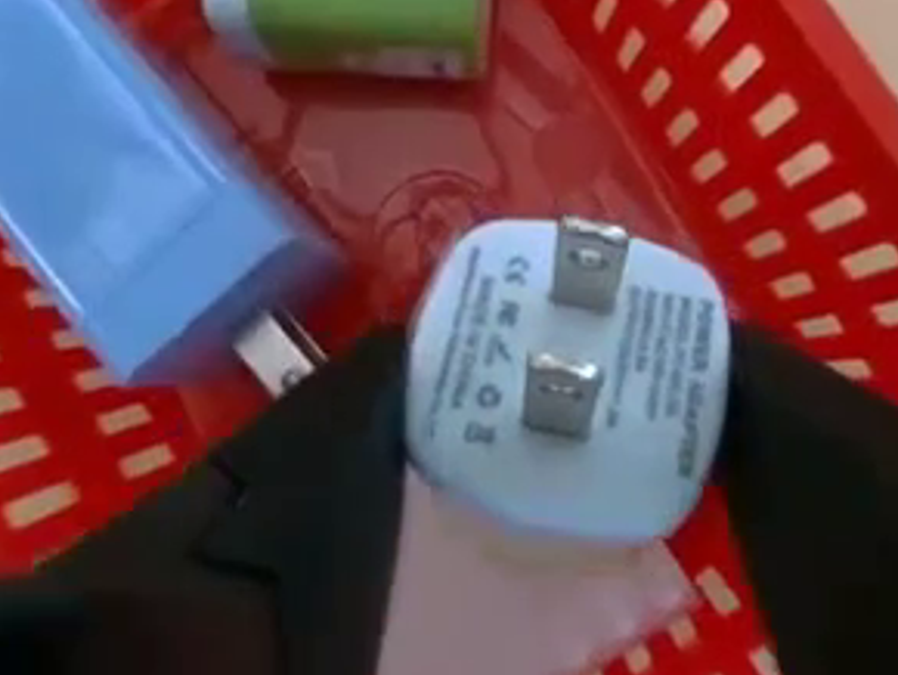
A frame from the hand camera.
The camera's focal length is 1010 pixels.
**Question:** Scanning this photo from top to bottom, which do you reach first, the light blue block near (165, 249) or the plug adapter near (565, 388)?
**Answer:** the light blue block

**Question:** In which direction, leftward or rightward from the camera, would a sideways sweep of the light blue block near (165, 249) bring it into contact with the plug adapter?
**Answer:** rightward

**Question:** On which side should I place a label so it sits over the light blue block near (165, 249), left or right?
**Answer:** left

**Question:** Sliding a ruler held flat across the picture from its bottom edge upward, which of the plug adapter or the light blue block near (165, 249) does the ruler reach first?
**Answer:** the plug adapter

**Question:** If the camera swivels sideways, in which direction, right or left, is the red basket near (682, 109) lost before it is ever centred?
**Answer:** left

